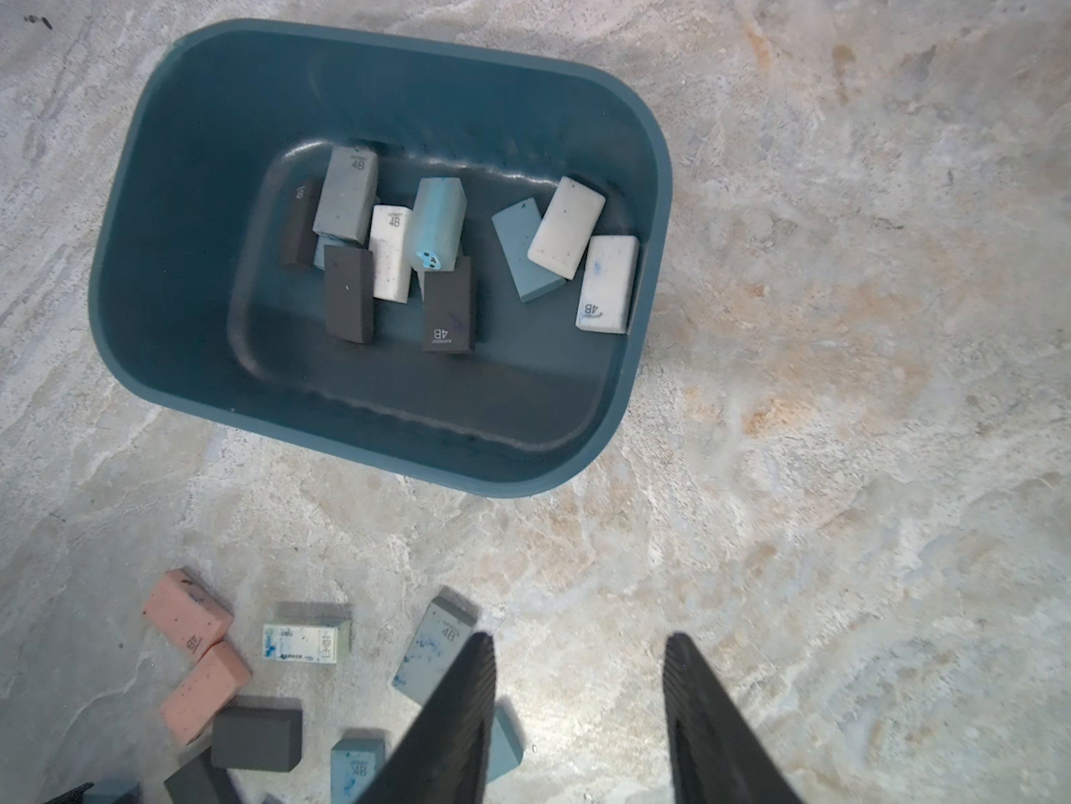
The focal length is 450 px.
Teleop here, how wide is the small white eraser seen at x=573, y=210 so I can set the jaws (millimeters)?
My estimate is 24 millimeters.

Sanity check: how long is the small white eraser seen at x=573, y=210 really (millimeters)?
45 millimeters or so.

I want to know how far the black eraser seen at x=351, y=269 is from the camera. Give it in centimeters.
Roughly 23.1 centimeters from the viewpoint.

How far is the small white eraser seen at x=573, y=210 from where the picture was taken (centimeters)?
Roughly 22.7 centimeters from the viewpoint.

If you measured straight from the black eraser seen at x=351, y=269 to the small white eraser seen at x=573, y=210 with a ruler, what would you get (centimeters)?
roughly 11.7 centimeters

